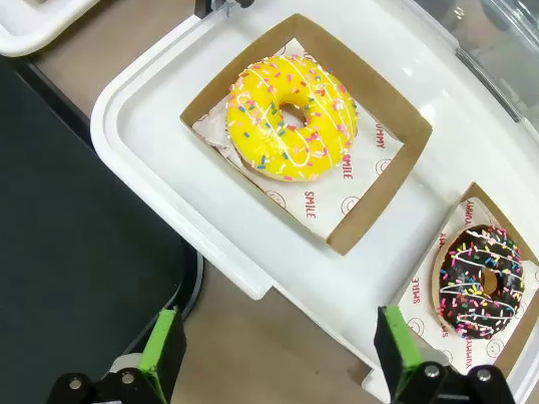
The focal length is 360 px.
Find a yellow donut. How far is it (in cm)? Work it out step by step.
Pixel: (291, 153)
Edge pixels: (243, 71), (337, 165)
Size in pixels = sqrt((337 - 243)**2 + (165 - 71)**2) = 133 px
Real size ~ 9.1 cm
Distance from the camera = focal length * real size / size in pixels = 360 * 9.1 / 133 = 24.6 cm
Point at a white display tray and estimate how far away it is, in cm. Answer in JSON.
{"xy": [263, 252], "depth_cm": 25.0}
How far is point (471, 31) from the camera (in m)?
0.28
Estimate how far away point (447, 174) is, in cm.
28.9
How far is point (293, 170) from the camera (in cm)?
23.6
